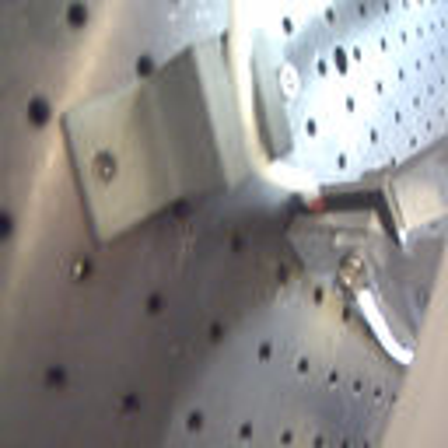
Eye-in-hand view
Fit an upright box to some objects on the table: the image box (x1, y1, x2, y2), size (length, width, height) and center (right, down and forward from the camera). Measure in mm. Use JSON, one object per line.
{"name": "gray metal bracket", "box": [63, 42, 248, 242], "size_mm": [36, 28, 28], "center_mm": [-18, -15, 93]}

